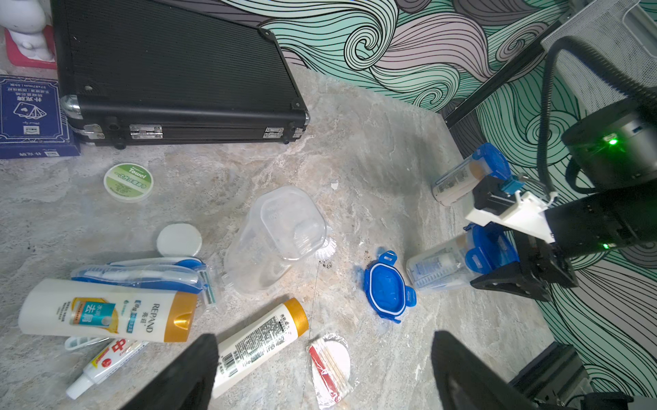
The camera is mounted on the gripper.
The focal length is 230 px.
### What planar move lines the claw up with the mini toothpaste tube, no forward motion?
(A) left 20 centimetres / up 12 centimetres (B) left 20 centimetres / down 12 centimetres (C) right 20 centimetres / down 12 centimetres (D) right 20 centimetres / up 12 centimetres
(B) left 20 centimetres / down 12 centimetres

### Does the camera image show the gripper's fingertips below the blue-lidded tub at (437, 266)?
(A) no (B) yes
(B) yes

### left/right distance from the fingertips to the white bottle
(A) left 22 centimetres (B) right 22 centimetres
(A) left 22 centimetres

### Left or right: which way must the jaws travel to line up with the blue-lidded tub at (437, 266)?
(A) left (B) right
(B) right

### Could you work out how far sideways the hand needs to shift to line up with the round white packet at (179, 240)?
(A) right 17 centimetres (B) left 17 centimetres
(B) left 17 centimetres

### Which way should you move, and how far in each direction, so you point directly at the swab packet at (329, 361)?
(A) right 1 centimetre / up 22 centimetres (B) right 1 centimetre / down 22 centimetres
(B) right 1 centimetre / down 22 centimetres

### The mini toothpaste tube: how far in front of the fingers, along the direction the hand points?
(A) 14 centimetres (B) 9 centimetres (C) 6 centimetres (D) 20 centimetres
(C) 6 centimetres

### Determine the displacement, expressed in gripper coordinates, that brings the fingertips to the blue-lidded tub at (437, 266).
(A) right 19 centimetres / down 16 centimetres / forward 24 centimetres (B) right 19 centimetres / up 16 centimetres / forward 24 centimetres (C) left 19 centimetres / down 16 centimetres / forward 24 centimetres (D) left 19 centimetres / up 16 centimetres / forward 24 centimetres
(A) right 19 centimetres / down 16 centimetres / forward 24 centimetres

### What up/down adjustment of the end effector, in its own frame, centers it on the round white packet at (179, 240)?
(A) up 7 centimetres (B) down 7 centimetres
(B) down 7 centimetres

